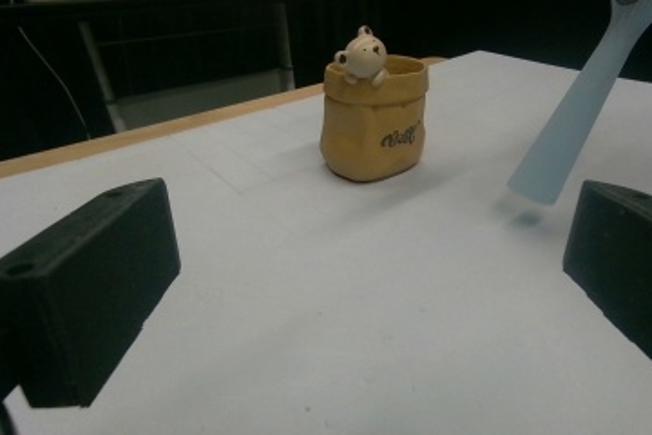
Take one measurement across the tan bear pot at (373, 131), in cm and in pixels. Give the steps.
Physical size ~ 7.3 cm
Opposite edges: (324, 114), (422, 120)
Apparent size = sqrt((422 - 324)**2 + (120 - 114)**2) = 98 px
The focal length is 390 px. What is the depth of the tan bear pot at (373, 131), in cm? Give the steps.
Depth = focal length * physical size / apparent size = 390 * 7.3 / 98 = 29.1 cm
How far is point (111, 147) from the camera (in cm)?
39.1
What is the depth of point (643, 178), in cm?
30.2
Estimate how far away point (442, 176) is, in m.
0.31
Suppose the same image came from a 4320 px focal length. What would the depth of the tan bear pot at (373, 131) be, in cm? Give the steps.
Depth = focal length * physical size / apparent size = 4320 * 7.3 / 98 = 321.8 cm
